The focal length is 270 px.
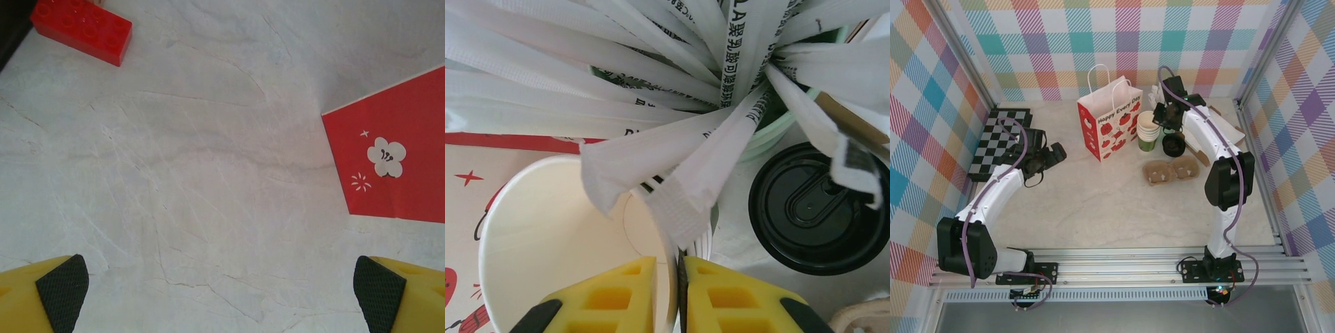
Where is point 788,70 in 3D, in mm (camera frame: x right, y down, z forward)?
(45, -35, 98)

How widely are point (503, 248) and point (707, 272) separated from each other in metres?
0.092

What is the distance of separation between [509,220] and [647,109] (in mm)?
77

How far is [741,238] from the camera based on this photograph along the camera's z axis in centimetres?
24.9

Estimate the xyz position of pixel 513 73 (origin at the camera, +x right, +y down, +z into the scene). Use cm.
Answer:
(-4.6, -2.8, 8.2)

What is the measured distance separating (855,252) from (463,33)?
0.751 feet

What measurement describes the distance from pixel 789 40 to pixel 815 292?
0.217 meters

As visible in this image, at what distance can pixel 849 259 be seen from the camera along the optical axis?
17.8 centimetres

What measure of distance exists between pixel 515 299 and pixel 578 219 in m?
0.046

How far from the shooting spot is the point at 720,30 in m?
0.098

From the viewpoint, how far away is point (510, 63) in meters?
0.080

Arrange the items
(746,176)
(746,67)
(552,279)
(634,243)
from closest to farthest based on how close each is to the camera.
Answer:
(746,67) → (552,279) → (634,243) → (746,176)

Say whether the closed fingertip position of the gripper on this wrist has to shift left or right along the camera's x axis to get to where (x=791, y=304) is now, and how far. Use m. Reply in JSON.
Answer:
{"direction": "right", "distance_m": 0.027}

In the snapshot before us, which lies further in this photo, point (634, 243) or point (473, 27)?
point (634, 243)

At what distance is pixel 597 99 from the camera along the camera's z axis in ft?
0.315

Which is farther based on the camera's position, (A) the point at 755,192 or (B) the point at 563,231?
(A) the point at 755,192

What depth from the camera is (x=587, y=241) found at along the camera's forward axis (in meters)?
0.155

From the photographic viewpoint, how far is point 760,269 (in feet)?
0.796

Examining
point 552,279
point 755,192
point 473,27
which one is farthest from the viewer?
point 755,192

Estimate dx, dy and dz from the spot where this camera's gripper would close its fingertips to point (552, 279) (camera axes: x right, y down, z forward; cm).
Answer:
(-5.8, 2.2, 4.4)

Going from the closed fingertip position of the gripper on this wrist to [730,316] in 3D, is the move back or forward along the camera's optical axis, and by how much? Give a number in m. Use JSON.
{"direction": "back", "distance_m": 0.035}

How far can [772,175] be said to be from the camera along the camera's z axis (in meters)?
0.193

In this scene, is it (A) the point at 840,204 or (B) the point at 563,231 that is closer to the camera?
(B) the point at 563,231

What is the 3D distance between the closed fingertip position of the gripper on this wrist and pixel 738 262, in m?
0.177

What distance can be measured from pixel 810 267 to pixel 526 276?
17.4 cm

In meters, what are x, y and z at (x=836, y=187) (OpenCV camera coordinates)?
(0.123, 0.014, 0.194)

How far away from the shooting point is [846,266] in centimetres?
17.7
